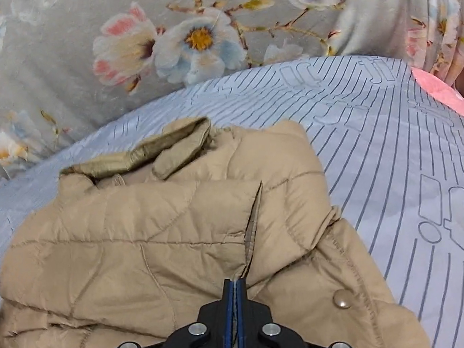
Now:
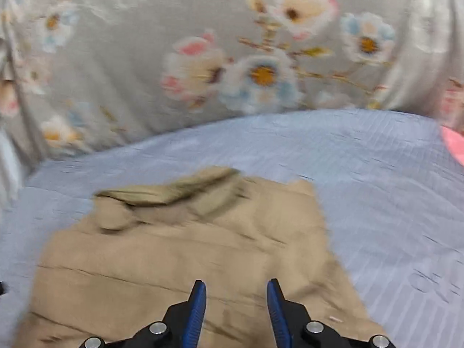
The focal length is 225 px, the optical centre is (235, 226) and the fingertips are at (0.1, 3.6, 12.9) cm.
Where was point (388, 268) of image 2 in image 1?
[389, 219]
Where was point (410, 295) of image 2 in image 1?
[426, 251]
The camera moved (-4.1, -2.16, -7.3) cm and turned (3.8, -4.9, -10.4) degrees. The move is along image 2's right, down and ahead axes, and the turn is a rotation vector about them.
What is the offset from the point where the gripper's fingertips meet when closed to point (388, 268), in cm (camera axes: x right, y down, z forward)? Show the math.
In image 1: (389, 219)
Lens distortion: too large to triangulate
Depth by eye ≈ 22.6 cm
Right of the camera ≈ 18.9 cm
Down from the camera ≈ 5.2 cm
Offset = (right, down, depth) - fingertips = (18.9, 5.2, 22.6) - (0.1, 3.6, 12.9) = (18.8, 1.6, 9.7) cm
If I closed now, would that point be between the fingertips? no
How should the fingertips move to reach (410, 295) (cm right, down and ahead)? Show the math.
In image 1: (426, 251)
Lens distortion: too large to triangulate
Depth by eye ≈ 19.2 cm
Right of the camera ≈ 20.3 cm
Down from the camera ≈ 8.0 cm
Offset = (right, down, depth) - fingertips = (20.3, 8.0, 19.2) - (0.1, 3.6, 12.9) = (20.2, 4.4, 6.3) cm
If I closed now, would that point be between the fingertips? no
